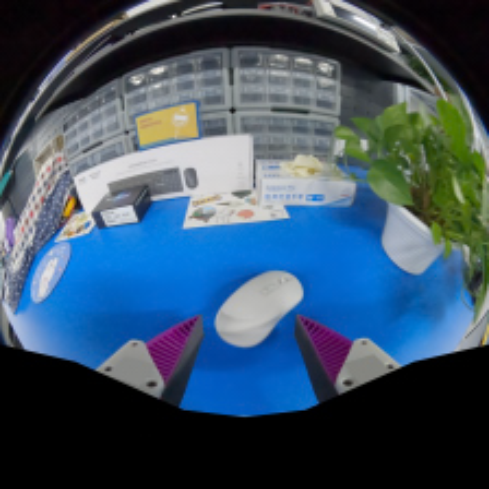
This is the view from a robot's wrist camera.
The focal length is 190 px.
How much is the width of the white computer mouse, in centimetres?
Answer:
5.6
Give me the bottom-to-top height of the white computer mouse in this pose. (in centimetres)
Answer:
2.9
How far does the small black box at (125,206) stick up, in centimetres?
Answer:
5.3
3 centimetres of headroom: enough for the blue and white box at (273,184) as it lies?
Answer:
nope
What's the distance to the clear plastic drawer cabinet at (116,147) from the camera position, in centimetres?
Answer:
38.7
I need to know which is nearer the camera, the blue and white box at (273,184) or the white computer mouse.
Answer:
white computer mouse
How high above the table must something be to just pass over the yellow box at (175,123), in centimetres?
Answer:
21.8
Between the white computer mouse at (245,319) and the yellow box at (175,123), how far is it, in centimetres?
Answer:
39.1
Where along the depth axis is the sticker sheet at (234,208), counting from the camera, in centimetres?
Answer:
39.8
